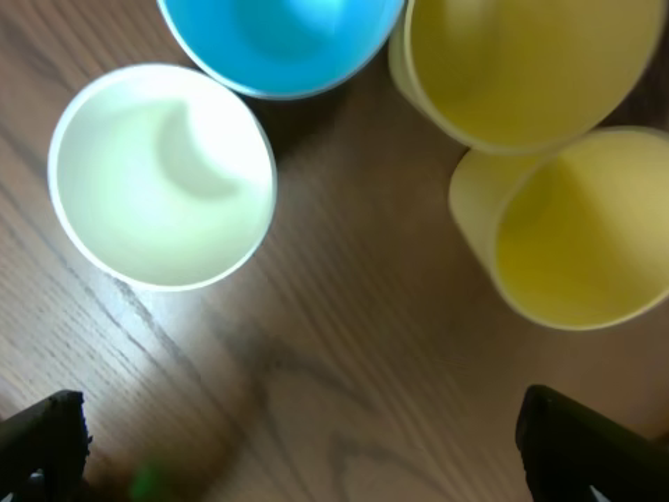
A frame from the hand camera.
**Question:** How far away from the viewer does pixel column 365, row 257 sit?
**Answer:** 25.7 centimeters.

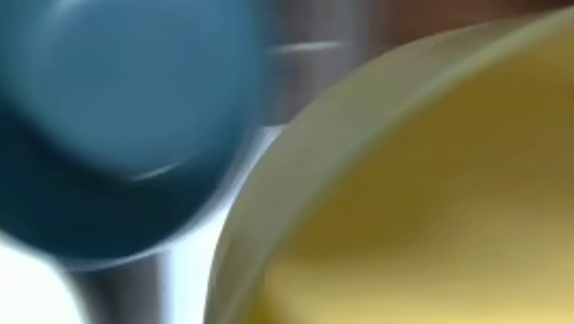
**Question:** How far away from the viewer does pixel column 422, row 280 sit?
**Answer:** 14.6 centimeters.

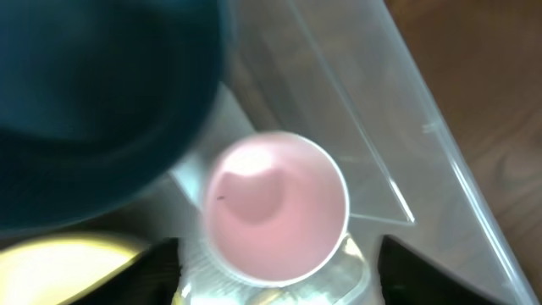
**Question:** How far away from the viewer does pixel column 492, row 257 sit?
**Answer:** 29.3 centimeters.

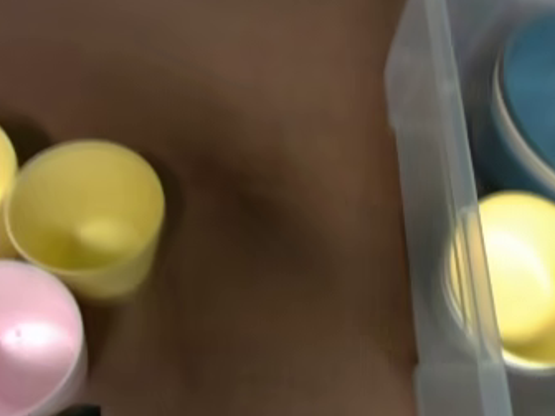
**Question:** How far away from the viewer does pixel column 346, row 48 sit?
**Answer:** 48.5 centimeters.

